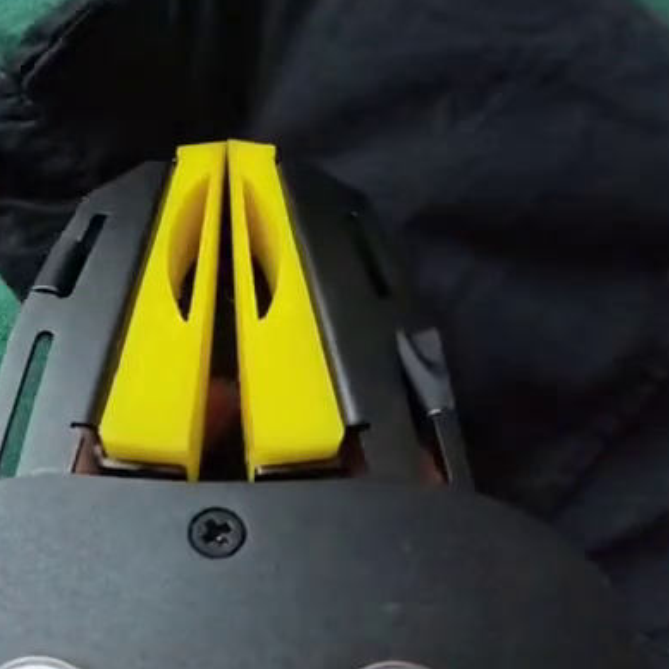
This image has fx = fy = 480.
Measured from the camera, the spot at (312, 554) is 5.7 cm away.
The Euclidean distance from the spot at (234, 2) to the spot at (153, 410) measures 15.8 cm.
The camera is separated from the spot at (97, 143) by 13.7 cm.
